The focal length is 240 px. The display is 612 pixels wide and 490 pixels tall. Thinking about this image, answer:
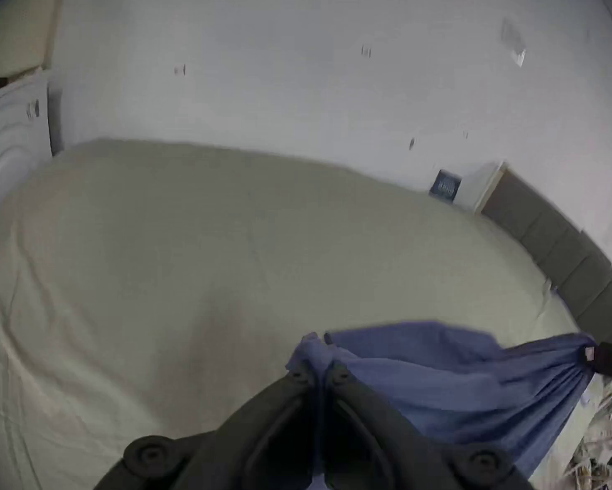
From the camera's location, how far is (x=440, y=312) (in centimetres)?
38.5

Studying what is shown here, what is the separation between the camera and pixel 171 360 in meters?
0.214

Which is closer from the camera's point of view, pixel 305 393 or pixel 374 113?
pixel 305 393

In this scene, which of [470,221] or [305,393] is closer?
[305,393]

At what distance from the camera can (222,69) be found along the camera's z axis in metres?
0.670

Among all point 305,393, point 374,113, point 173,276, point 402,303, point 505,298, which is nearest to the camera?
point 305,393

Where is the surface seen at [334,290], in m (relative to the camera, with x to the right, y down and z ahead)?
(0.044, 0.072, 0.364)

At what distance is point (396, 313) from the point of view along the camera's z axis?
0.356 metres

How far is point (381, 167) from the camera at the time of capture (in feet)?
3.262

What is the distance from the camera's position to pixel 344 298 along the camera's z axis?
0.357m

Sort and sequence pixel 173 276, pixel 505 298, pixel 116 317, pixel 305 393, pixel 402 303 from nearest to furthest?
pixel 305 393 < pixel 116 317 < pixel 173 276 < pixel 402 303 < pixel 505 298

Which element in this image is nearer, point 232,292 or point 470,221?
point 232,292

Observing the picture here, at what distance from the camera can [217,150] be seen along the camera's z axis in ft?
2.511

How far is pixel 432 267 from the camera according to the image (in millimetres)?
502

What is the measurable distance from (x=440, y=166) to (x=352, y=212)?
0.751m

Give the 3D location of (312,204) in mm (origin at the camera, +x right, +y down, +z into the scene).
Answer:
(15, -100, 579)

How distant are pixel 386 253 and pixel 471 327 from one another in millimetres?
241

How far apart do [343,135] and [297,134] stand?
7.38 inches

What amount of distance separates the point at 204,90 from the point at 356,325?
912mm

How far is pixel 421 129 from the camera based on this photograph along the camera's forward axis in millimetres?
890

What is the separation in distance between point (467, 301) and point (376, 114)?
30.68 inches

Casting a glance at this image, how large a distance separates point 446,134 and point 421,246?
724 mm

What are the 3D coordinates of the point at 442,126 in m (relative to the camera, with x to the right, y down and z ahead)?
(0.613, -0.562, 0.879)
